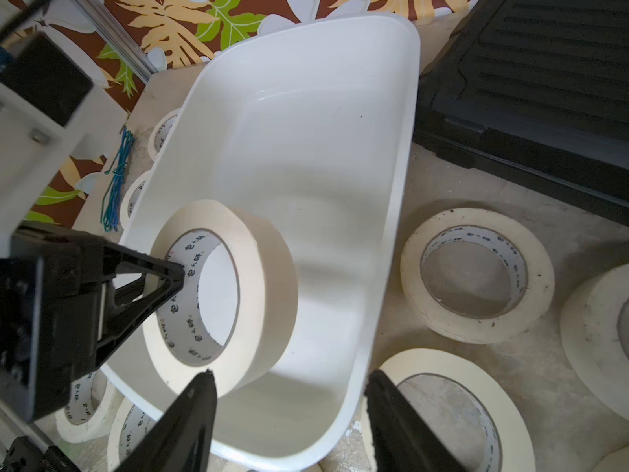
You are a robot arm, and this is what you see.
### Relative to the hand, does the roll seen at 486,228 fall on the left or right?
It's right for the roll seen at 486,228.

### In end-effector terms, how much left/right and up/down until the tool tip points at the art tape seen at 507,454?
6.2 inches to the right and 5.1 inches down in the end effector's frame.

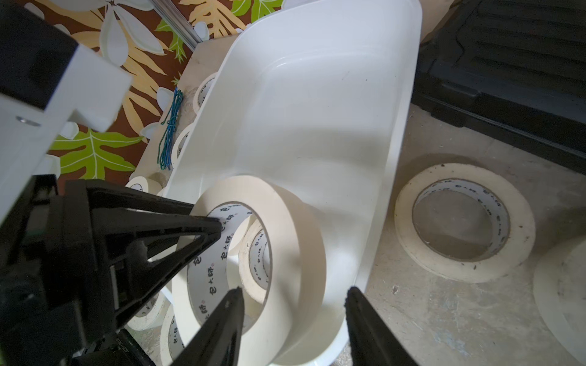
### Relative to the hand, does the roll seen at 473,181 fall on the left or right?
It's right for the roll seen at 473,181.

